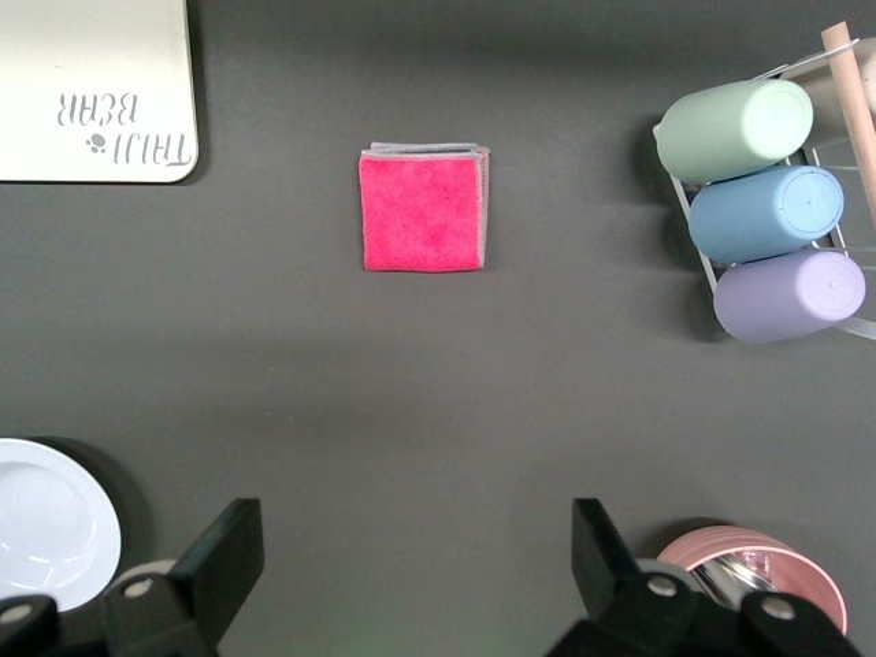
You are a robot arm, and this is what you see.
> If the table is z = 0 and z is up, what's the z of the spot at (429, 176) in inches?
around 0.8 in
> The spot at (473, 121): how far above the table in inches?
around 0.0 in
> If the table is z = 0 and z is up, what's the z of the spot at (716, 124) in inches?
around 4.6 in
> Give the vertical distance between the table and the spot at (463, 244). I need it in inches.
around 0.6 in
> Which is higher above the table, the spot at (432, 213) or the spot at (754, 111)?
the spot at (754, 111)
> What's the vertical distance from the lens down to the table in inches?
around 21.4 in
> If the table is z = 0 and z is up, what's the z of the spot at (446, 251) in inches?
around 0.6 in
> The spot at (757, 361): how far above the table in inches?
around 0.0 in
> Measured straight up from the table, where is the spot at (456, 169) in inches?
around 0.8 in
